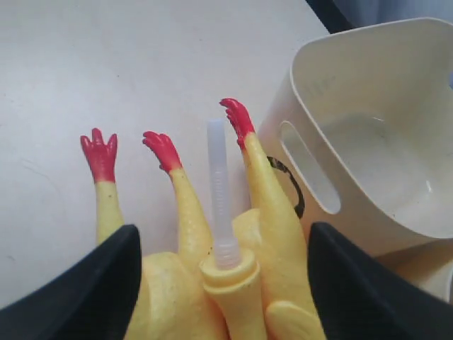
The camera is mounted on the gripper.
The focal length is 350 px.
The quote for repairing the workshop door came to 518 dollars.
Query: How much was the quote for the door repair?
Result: 518 dollars
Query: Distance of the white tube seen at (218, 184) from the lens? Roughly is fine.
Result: The white tube seen at (218, 184) sits about 230 mm away.
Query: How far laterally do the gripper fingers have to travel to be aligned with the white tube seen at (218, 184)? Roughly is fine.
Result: Looks like 3 mm left.
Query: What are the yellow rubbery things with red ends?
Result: Rubber chicken toys
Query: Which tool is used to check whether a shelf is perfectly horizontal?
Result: A spirit level
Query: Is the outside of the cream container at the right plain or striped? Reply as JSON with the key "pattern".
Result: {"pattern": "plain"}
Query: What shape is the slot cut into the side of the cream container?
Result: The slot is a long, narrow shape with rounded ends.
